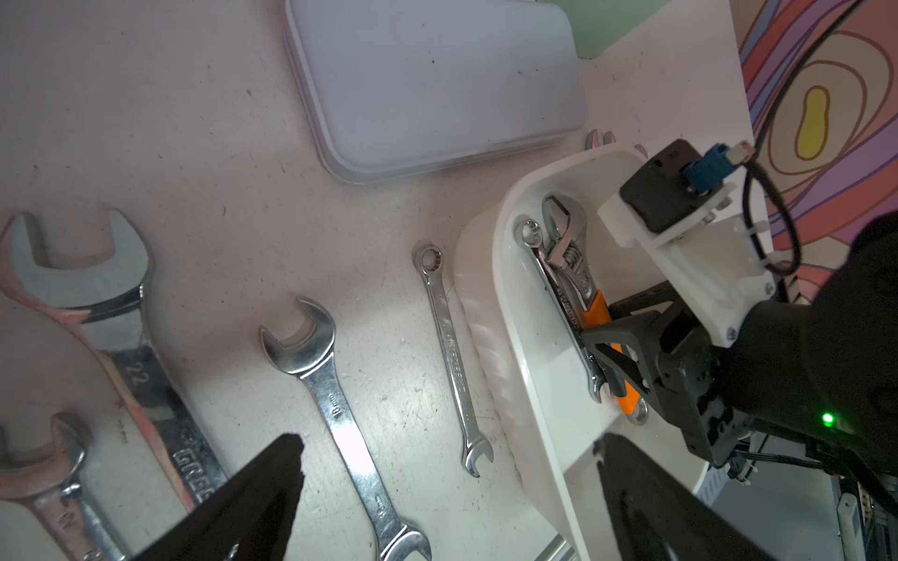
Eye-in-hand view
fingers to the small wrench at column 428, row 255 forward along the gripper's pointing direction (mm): 125
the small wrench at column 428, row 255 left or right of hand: left
